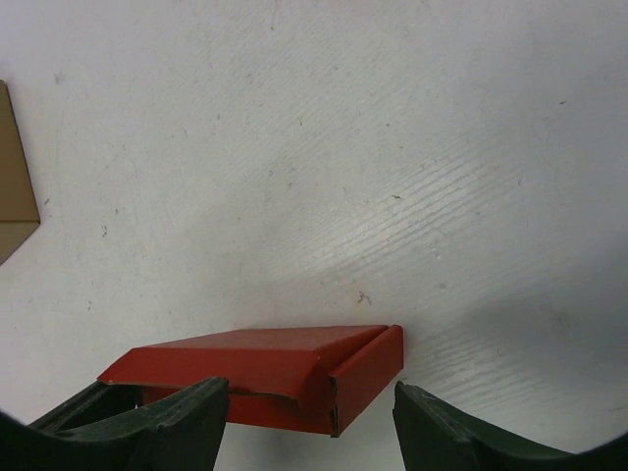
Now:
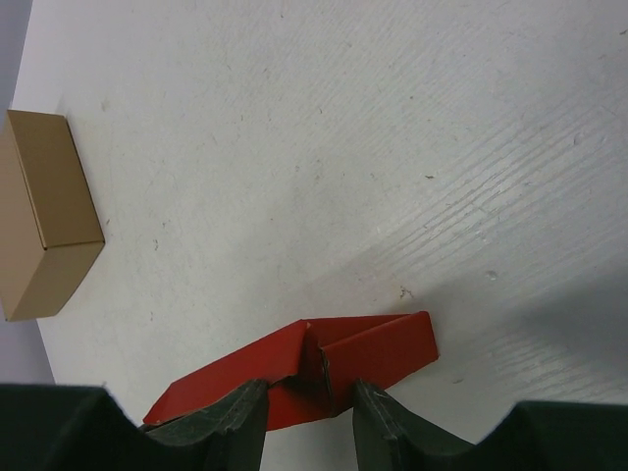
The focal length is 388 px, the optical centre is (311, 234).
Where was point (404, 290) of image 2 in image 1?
[363, 296]
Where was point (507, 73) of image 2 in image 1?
[472, 117]
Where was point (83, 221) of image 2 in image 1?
[16, 197]
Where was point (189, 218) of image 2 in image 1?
[148, 208]
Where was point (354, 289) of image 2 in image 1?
[315, 292]
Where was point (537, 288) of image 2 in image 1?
[478, 302]
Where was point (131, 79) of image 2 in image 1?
[96, 57]
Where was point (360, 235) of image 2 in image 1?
[326, 243]
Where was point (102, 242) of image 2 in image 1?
[37, 223]
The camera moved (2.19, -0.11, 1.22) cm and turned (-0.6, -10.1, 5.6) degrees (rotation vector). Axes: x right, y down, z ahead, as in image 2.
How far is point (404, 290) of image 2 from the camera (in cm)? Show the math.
Match in image 1: (363, 296)
Lens distortion: small
Without the rotation = (363, 296) rotated by (0.6, 10.1, -5.6) degrees = (441, 285)
Disparity in x = 441 - 404 = 37 px
Pixels from centre = 441 - 311 = 130 px
Depth = (focal length * move right - pixels from centre * move ahead) / disparity = (388 * 2.19 - 130 * 1.22) / 37 = (849.72 - 158.6) / 37 = 691.12 / 37 = 18.7 cm
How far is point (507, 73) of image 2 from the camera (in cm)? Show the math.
Match in image 1: (472, 117)
Lens distortion: small
Without the rotation = (472, 117) rotated by (0.6, 10.1, -5.6) degrees = (546, 81)
Disparity in x = 546 - 507 = 39 px
Pixels from centre = 546 - 311 = 235 px
Depth = (focal length * move right - pixels from centre * move ahead) / disparity = (388 * 2.19 - 235 * 1.22) / 39 = (849.72 - 286.7) / 39 = 563.02 / 39 = 14.4 cm
